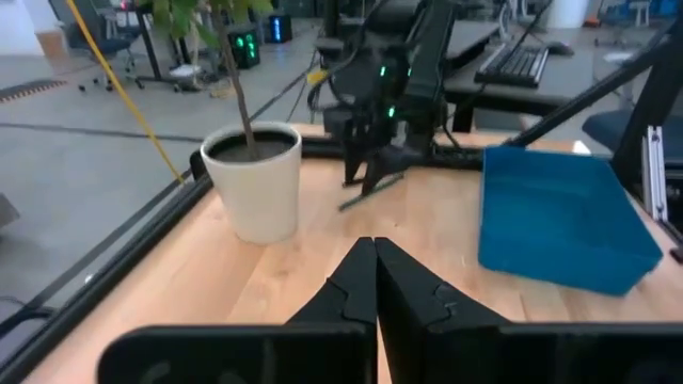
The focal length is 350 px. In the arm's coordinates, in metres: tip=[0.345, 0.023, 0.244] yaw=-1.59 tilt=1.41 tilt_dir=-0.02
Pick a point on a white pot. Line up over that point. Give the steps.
White pot: pixel (257, 186)
Spot straight below the gripper: below the image
Error right in the image ≈ -0.118 m
Error up in the image ≈ 0.289 m
Image right, in the arm's axes = (cos(yaw), sin(yaw)) = (cos(-1.59), sin(-1.59)) = (-0.019, -1.000)
Image up, in the arm's axes = (-sin(yaw), cos(yaw)) = (1.000, -0.019)
Move = error right × image right + error up × image up = -0.118 × (-0.019, -1.000) + 0.289 × (1.000, -0.019) = (0.291, 0.113) m
Goal = tip + move = (0.345, 0.023) + (0.291, 0.113) = (0.636, 0.136) m
Distance to move = √(0.291² + 0.113²) = 0.312 m
Already lined up (within 0.02 m)? 0.312 ≥ 0.02, so no
